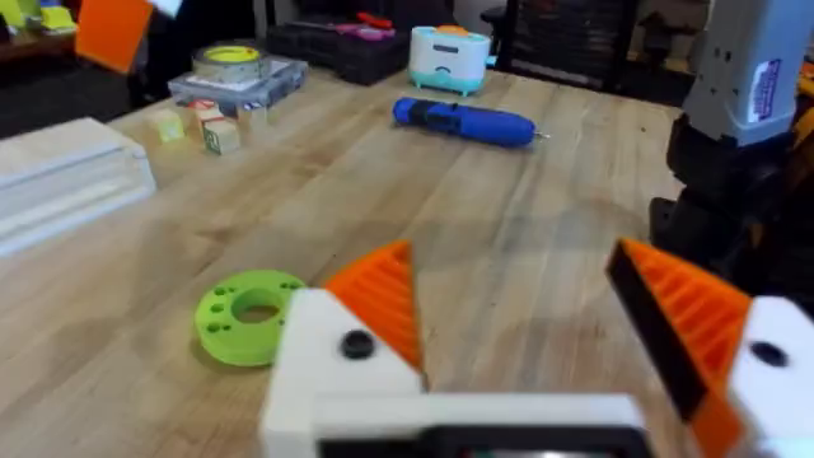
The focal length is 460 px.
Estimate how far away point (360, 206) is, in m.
0.516
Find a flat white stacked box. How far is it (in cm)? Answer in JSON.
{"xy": [64, 178], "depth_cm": 45.3}
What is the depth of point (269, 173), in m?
0.556
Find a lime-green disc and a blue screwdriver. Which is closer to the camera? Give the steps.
Lime-green disc: at (248, 316), depth ≈ 37.2 cm
Blue screwdriver: at (464, 121), depth ≈ 64.9 cm
Comparison: 37.2 < 64.9
Closer: lime-green disc
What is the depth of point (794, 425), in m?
0.082
